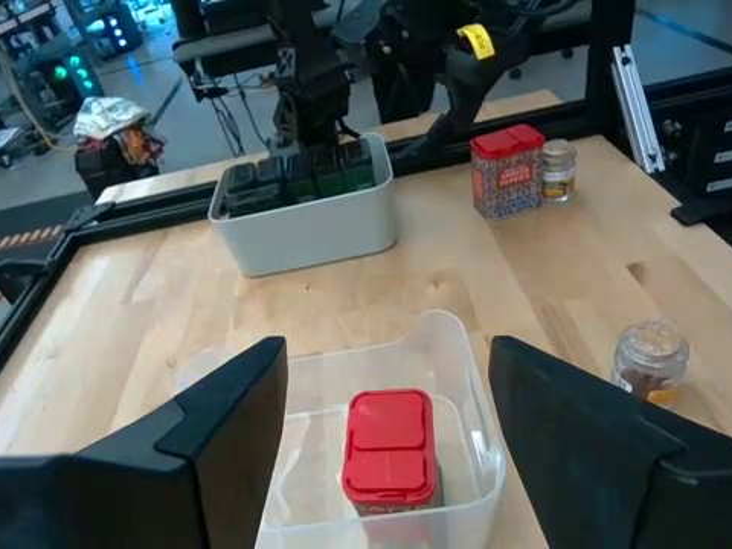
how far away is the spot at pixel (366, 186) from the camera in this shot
It's about 54.3 cm away.
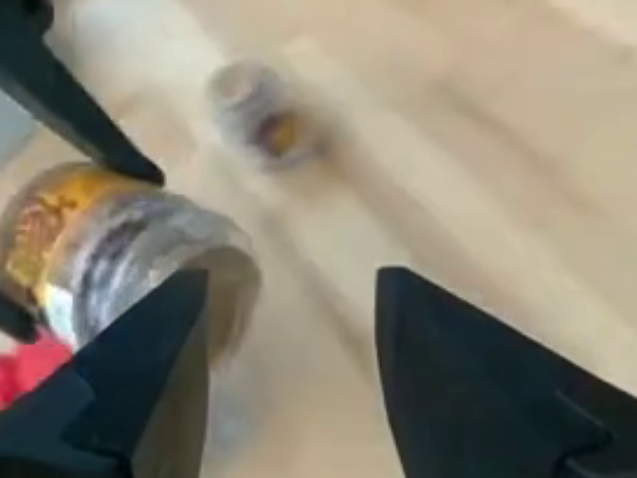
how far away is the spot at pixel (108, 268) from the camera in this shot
It's about 14.4 cm away.
